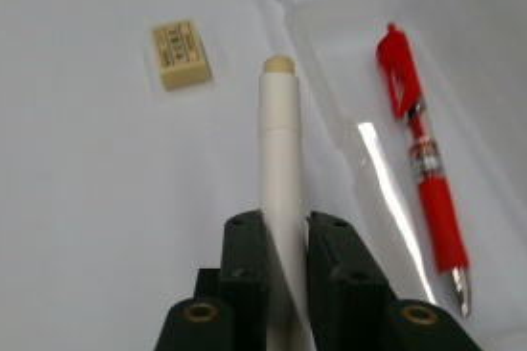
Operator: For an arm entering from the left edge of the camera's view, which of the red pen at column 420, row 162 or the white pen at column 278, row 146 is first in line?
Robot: The white pen
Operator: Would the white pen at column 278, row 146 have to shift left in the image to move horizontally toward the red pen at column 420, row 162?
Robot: No
